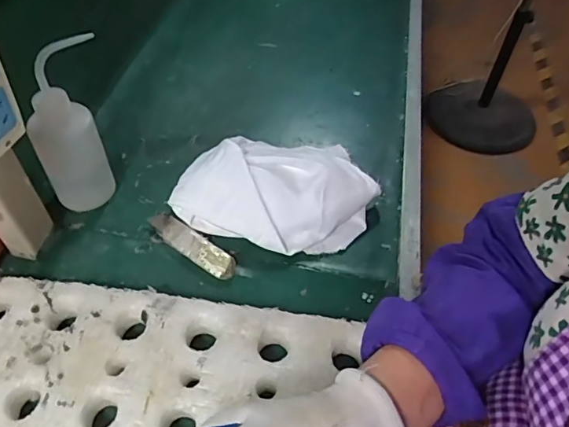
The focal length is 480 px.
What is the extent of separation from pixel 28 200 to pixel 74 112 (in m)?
0.09

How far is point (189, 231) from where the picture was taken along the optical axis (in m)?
0.50

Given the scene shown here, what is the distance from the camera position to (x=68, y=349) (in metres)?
0.39

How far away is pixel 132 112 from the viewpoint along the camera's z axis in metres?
0.63

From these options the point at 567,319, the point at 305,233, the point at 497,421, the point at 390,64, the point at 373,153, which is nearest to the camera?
the point at 567,319

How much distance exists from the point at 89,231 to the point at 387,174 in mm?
344

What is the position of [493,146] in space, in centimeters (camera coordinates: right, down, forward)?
(76.6, -24.7, 175.8)

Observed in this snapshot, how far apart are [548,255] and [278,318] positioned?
0.696 ft

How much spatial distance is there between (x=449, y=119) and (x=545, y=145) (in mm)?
394

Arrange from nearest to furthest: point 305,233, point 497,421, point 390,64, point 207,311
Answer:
point 497,421, point 207,311, point 305,233, point 390,64

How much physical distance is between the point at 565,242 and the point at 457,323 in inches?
3.45

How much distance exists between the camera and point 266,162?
508 millimetres

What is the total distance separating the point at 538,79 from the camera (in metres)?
2.07

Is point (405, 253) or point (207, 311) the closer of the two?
point (207, 311)

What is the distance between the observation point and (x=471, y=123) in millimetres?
1766

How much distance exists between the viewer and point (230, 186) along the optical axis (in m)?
0.50

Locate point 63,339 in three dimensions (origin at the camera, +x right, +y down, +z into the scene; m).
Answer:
(-0.182, 0.103, 0.395)

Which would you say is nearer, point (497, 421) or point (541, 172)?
point (497, 421)

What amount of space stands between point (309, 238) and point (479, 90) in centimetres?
161.9

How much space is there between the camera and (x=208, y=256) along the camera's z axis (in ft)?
1.57

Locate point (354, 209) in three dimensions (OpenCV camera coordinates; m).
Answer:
(0.074, -0.005, 0.513)

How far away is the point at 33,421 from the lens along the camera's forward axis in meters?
0.36

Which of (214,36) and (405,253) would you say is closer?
(405,253)
